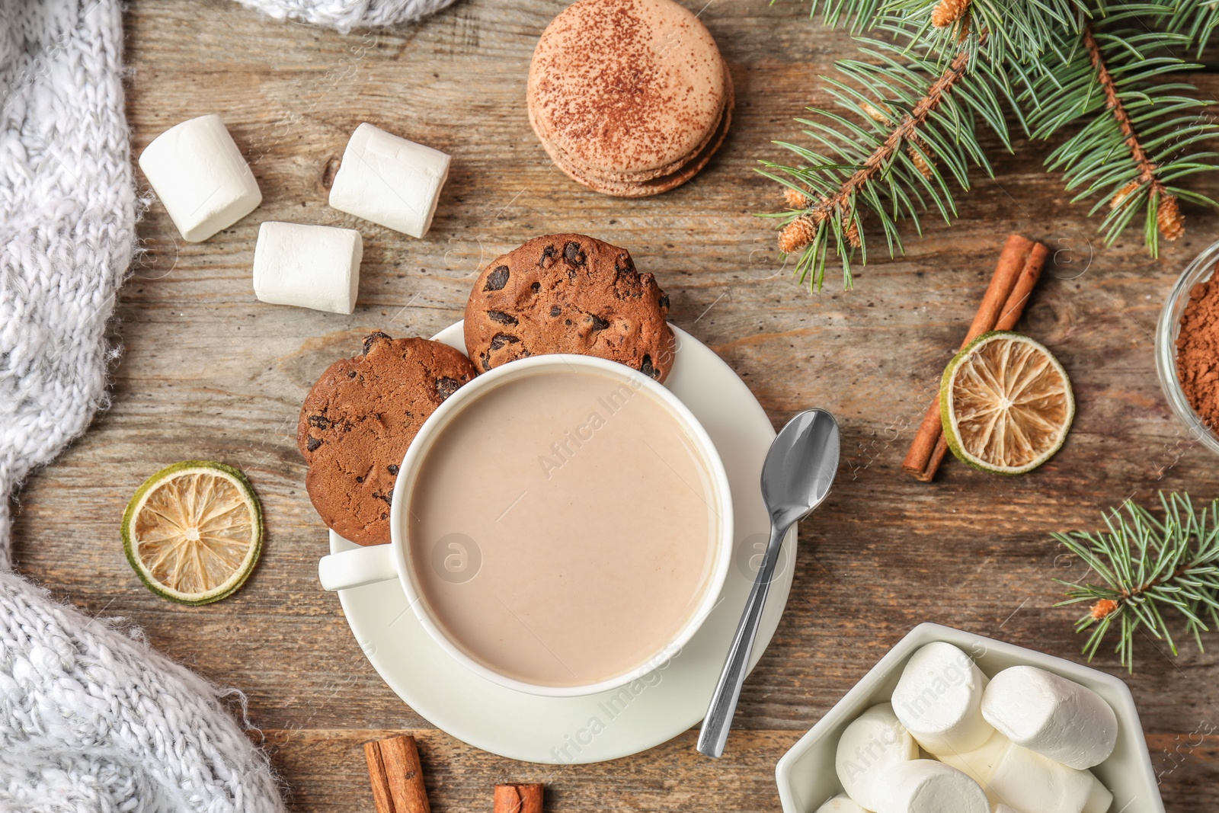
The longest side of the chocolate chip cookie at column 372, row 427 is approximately 6.7 cm.
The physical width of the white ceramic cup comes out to 10.1 cm.
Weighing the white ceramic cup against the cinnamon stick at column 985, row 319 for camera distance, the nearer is the white ceramic cup.
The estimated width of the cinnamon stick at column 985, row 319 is 1.6 cm.
